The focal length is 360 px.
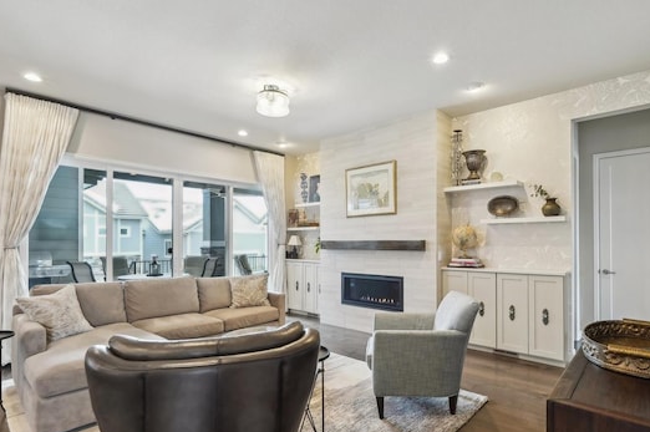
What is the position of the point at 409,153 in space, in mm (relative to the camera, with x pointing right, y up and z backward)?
(1085, 788, -4537)

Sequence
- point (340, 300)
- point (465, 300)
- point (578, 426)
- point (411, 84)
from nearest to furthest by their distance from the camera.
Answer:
point (578, 426)
point (465, 300)
point (411, 84)
point (340, 300)

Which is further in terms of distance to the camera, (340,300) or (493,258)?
(340,300)

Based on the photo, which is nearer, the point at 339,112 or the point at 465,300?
the point at 465,300

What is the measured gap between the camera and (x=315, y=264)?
592 centimetres

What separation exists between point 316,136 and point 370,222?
1611mm

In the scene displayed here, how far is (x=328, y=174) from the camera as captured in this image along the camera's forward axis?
556 cm

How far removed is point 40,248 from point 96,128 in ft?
5.01

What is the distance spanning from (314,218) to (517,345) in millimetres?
3888

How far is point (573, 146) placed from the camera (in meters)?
3.74

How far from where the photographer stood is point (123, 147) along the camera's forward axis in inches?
188

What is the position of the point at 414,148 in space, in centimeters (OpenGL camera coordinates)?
(114, 84, -449)

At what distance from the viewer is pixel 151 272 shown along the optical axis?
16.8 feet

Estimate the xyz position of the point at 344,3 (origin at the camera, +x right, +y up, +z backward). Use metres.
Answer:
(0.13, 1.39, -2.41)

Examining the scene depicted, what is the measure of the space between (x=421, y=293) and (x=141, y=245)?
3826mm

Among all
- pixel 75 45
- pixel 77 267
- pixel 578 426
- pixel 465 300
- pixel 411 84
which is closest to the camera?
pixel 578 426

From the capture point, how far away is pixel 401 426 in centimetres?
232

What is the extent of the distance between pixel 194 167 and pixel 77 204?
1.54 meters

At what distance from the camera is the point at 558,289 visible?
3.35 meters

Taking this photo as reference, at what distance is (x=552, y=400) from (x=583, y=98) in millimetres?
3727

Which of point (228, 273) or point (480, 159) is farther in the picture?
point (228, 273)

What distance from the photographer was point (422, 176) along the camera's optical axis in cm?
437

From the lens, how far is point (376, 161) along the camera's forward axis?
16.1ft
